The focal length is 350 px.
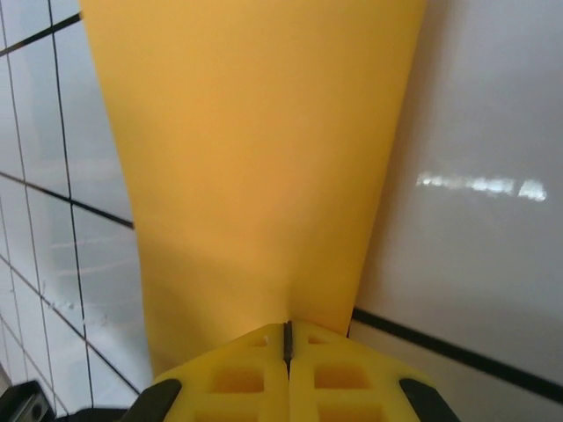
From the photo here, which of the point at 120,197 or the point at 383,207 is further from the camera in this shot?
the point at 120,197

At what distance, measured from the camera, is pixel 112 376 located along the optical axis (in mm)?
221

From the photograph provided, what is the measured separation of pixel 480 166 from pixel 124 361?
211 millimetres

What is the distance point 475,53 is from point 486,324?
5.5 cm

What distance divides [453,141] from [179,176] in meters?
0.08

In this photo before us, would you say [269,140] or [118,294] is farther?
[118,294]

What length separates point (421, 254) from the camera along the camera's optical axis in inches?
3.09

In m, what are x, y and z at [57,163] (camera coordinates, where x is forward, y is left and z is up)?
(0.225, 0.146, 0.034)

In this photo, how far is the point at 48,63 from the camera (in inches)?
8.22

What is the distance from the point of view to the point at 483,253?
0.230ft

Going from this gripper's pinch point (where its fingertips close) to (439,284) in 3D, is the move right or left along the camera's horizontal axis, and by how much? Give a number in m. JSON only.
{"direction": "right", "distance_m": 0.033}

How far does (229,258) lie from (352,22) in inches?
2.73

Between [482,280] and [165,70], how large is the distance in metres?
0.10

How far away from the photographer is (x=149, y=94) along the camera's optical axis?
4.64 inches

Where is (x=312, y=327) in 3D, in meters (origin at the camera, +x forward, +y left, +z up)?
(0.085, -0.008, -0.028)

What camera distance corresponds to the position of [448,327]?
7.7 centimetres

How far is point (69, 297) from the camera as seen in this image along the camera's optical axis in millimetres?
253

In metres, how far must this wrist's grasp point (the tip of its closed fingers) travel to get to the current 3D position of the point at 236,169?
0.05

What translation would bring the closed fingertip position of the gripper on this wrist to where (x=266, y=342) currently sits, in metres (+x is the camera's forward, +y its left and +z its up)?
(-0.014, 0.005, 0.005)

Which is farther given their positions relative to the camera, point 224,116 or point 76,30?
point 76,30

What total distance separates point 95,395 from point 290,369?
0.25 metres

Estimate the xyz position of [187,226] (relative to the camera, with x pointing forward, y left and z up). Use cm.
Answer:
(11.4, 3.1, -0.4)

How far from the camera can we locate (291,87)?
0.263 feet

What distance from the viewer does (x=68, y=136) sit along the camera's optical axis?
20.6 cm

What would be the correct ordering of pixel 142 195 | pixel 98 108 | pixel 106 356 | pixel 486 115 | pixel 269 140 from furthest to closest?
pixel 106 356, pixel 98 108, pixel 142 195, pixel 269 140, pixel 486 115

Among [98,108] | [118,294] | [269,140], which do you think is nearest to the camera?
[269,140]

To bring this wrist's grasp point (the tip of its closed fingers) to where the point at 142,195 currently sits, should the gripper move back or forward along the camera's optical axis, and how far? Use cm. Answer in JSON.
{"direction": "forward", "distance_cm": 3.8}
